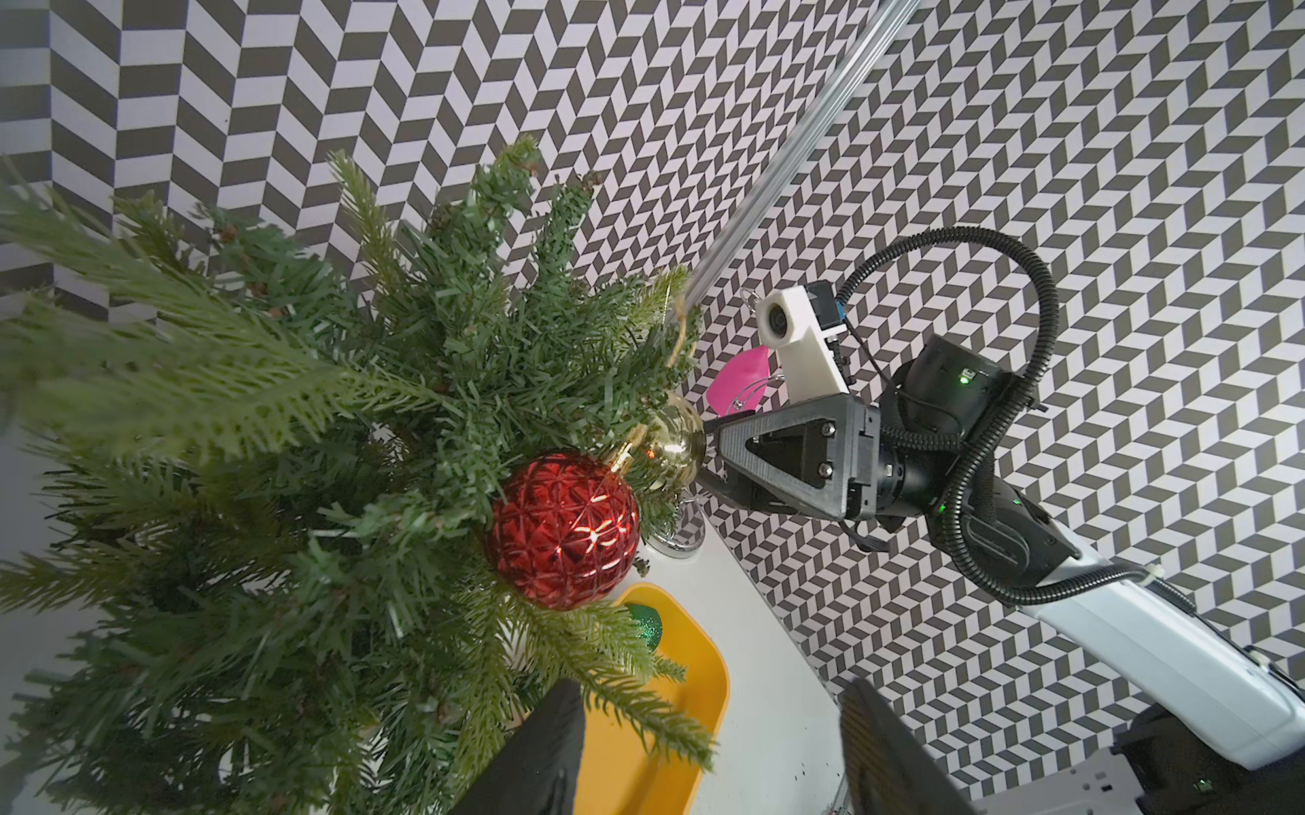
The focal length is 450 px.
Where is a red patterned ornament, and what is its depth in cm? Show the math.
Position in the image: (564, 533)
Edge pixels: (509, 480), (622, 578)
Span in the image = sqrt((622 - 509)^2 + (578 - 480)^2) = 150 px
Real span ≈ 5.1 cm
Depth = focal length * real span / span in the image = 450 * 5.1 / 150 = 15.3 cm
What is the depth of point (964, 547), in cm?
29.5
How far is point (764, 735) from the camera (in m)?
0.607
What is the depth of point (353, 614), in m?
0.120
